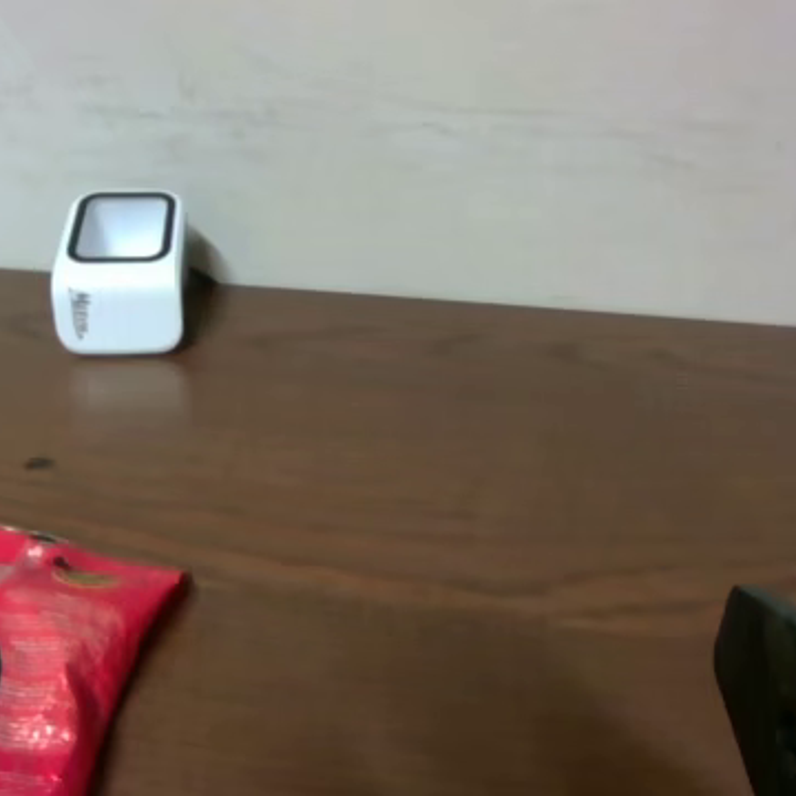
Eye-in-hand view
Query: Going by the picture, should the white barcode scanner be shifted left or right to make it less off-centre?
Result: Right
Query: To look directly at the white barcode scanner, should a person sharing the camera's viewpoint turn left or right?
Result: Left
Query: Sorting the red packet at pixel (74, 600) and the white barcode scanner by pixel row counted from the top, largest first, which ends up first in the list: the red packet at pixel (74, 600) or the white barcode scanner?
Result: The red packet
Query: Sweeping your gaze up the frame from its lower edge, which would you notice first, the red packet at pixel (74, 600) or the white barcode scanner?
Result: The red packet
